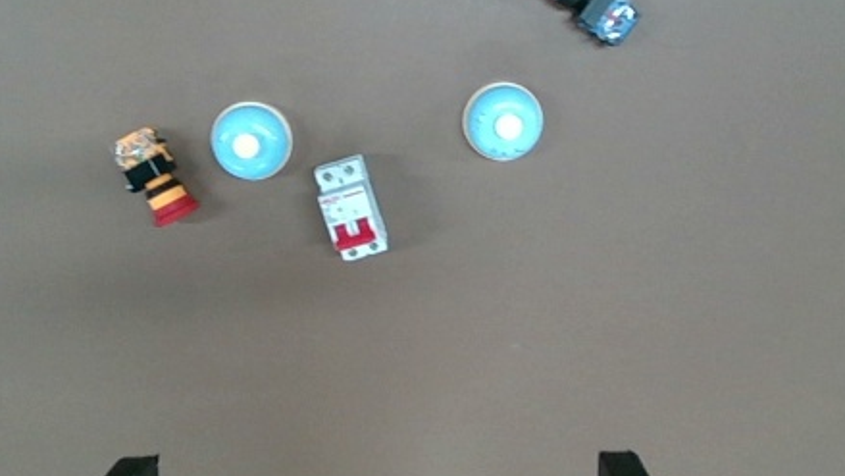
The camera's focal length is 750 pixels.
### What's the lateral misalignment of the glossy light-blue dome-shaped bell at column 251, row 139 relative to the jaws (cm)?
12.1 cm left, roughly.

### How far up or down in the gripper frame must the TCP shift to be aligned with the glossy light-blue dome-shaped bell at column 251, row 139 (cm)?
Offset is 5.5 cm up.

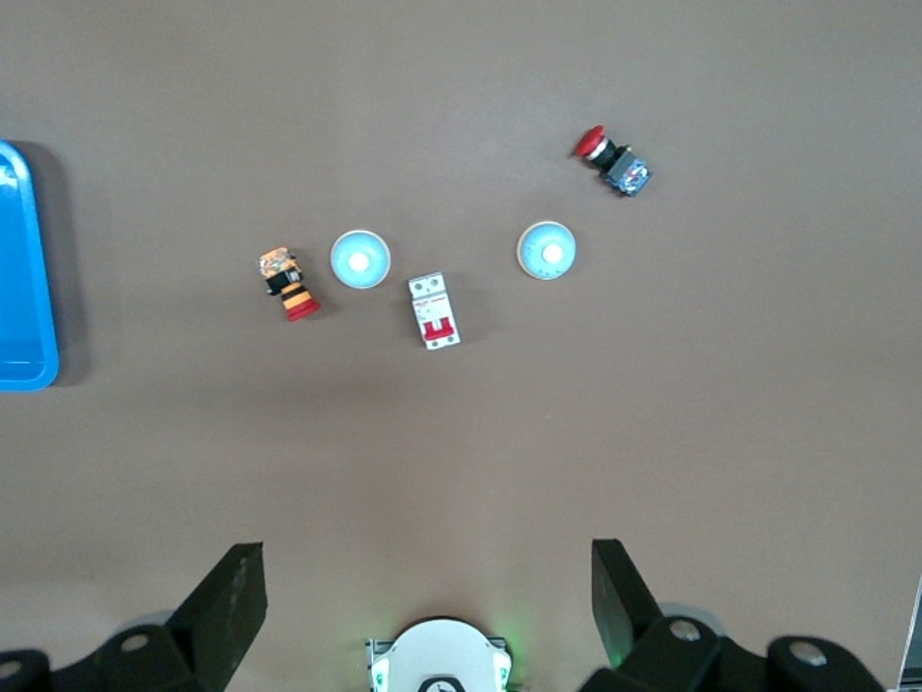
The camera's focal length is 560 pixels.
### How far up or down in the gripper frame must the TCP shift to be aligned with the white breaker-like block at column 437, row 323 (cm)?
Offset is 3.7 cm up.

